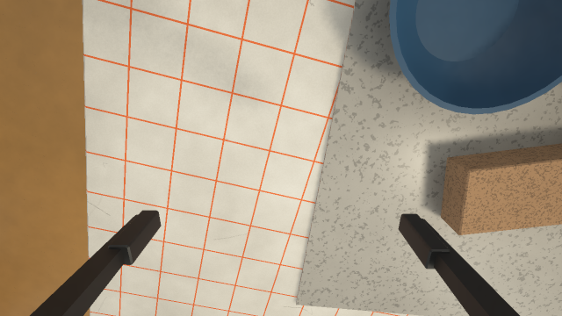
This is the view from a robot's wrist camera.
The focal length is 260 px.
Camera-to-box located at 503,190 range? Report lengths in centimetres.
15.7cm
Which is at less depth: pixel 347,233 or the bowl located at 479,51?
The bowl located at 479,51
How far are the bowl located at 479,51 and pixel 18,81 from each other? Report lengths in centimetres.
120.2cm
